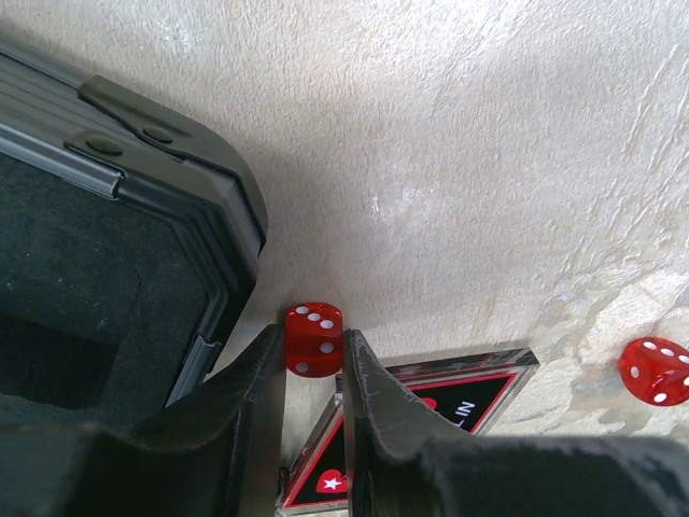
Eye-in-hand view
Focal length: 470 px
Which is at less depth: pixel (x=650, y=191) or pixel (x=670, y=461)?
Pixel (x=670, y=461).
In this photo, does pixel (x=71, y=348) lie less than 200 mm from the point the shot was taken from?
Yes.
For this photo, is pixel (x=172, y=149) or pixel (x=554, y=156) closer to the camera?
Pixel (x=172, y=149).
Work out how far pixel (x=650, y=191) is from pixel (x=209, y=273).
About 132 mm.
